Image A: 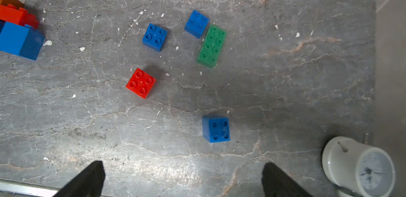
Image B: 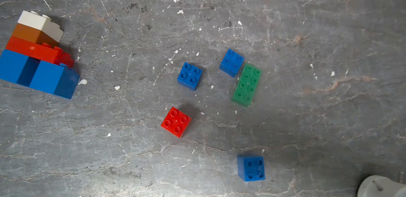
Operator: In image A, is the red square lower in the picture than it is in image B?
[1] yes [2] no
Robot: [2]
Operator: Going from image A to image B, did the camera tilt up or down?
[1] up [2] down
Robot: [1]
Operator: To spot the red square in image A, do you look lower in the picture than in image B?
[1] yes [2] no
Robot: [2]
